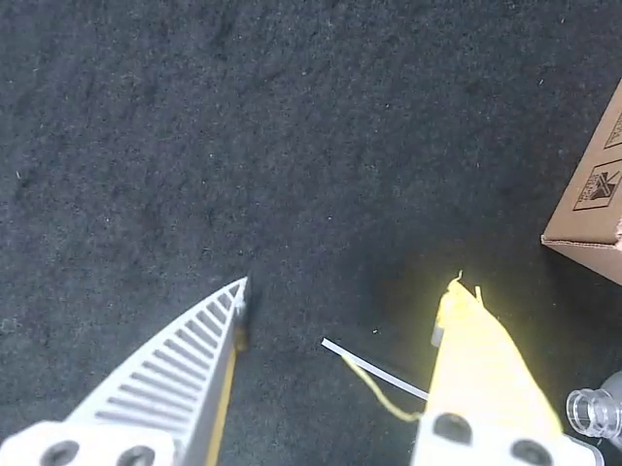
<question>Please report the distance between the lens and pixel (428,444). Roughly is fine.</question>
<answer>73 mm</answer>
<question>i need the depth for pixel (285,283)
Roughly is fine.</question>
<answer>205 mm</answer>
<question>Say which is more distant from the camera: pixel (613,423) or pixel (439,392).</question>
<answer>pixel (613,423)</answer>
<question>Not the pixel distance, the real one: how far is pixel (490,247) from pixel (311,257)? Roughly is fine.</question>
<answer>84 mm</answer>
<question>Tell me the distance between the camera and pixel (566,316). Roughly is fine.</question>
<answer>207 mm</answer>
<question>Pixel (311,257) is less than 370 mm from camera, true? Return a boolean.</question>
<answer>true</answer>
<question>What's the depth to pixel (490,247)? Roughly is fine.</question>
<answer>207 mm</answer>
